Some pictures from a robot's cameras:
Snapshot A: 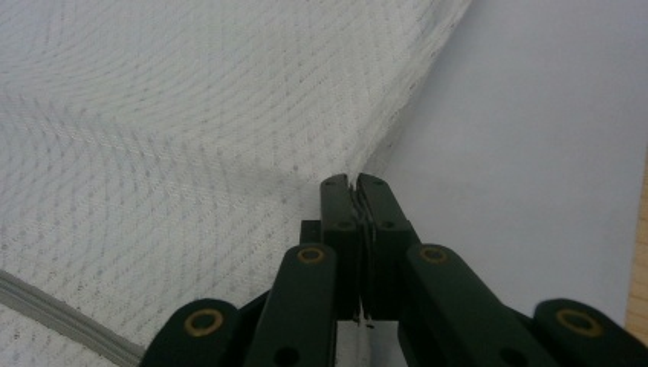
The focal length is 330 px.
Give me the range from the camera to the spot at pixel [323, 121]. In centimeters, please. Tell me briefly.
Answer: Roughly 14.8 centimeters from the viewpoint.
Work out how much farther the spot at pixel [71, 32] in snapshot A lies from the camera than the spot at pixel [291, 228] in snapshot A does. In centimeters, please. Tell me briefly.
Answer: Roughly 5.3 centimeters.
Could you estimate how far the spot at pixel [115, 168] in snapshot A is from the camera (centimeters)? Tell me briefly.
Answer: It's 15.3 centimeters away.
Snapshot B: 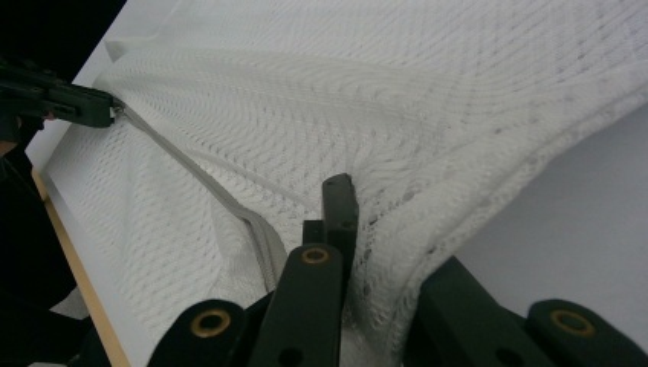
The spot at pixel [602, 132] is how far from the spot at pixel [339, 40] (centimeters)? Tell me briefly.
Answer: Approximately 13.6 centimeters.
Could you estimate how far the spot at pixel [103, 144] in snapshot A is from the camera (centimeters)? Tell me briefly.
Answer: Depth: 15.6 centimeters.
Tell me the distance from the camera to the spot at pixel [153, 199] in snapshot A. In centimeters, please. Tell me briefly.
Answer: I'd estimate 14.7 centimeters.
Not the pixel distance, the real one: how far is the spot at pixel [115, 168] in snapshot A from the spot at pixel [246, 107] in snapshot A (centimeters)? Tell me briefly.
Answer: Roughly 6.7 centimeters.
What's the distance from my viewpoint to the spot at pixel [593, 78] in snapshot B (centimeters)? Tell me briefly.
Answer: 9.0 centimeters, roughly.
